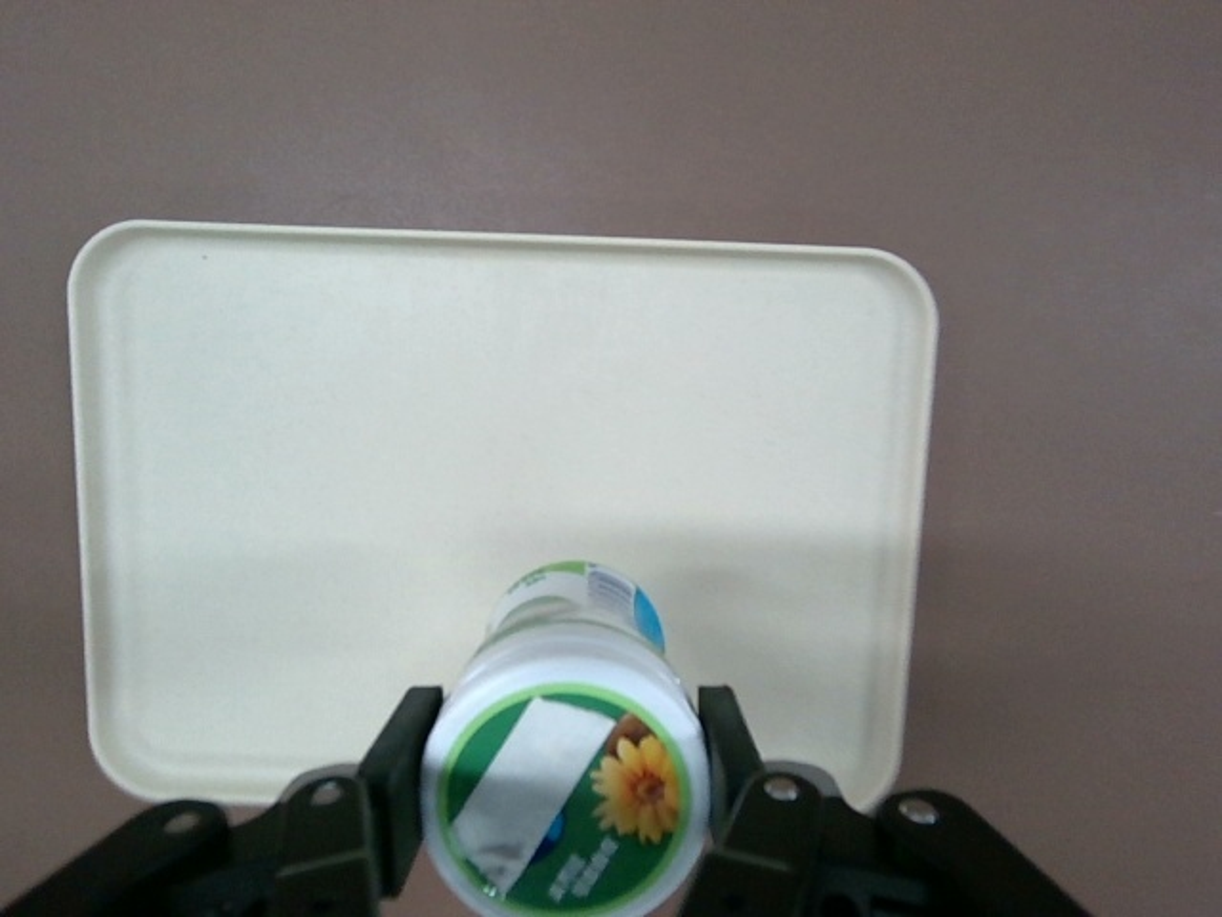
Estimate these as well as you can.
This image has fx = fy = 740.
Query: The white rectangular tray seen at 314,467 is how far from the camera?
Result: 34.3 cm
